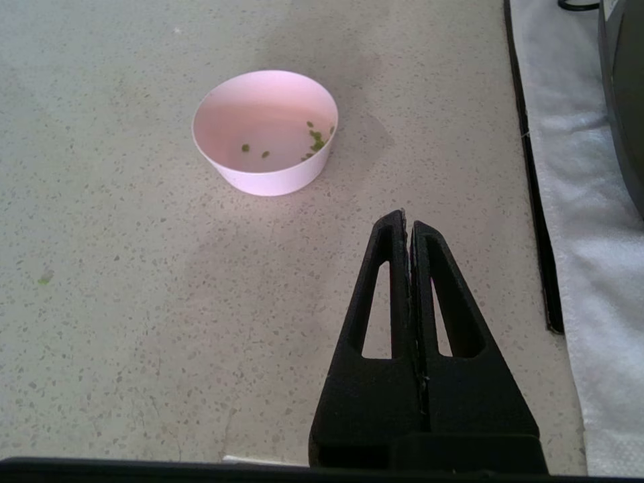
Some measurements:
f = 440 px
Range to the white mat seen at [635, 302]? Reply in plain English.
The z-distance from the camera to the white mat seen at [635, 302] is 297 mm.
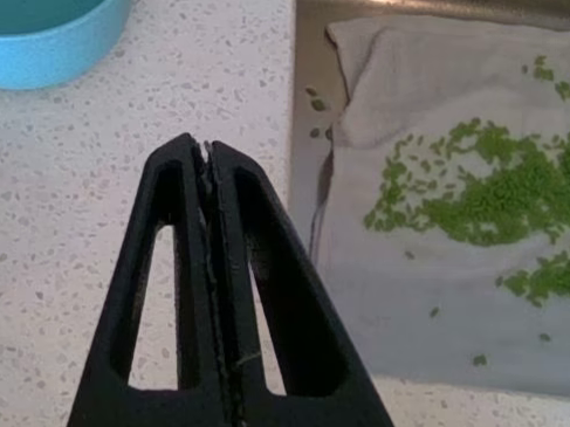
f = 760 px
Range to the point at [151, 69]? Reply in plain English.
The z-distance from the camera to the point at [151, 69] is 366 mm.
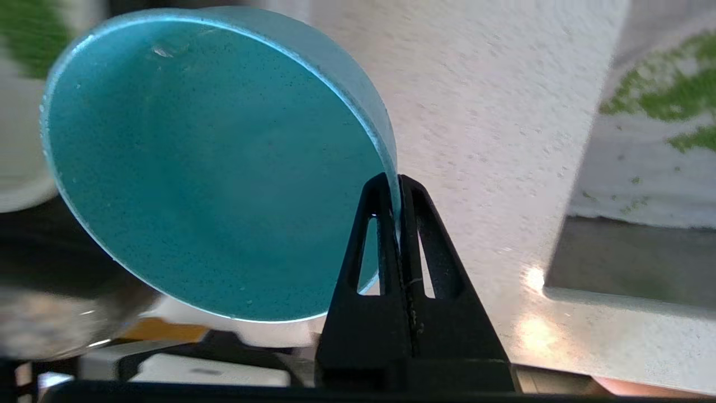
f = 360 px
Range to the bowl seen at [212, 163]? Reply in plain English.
The z-distance from the camera to the bowl seen at [212, 163] is 165 mm.
